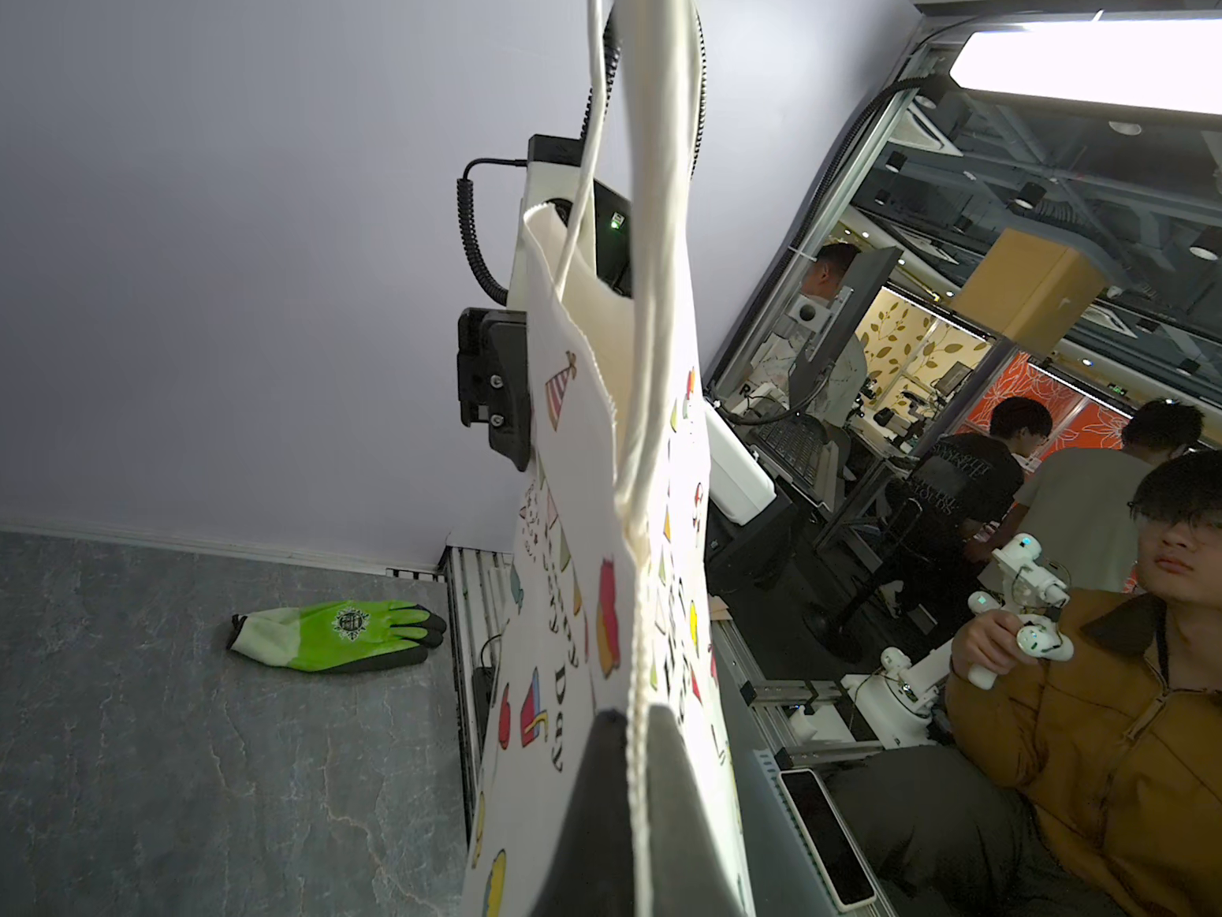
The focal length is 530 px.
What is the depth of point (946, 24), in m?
0.629
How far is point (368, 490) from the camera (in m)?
0.733
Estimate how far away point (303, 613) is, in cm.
63.5
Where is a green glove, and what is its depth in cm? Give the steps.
Position in the image: (340, 635)
Endpoints: (336, 602), (336, 670)
Size in the image = 670 - 602 = 68 px
Real size ≈ 7.9 cm
Distance from the camera = focal length * real size / size in the image = 530 * 7.9 / 68 = 61.6 cm
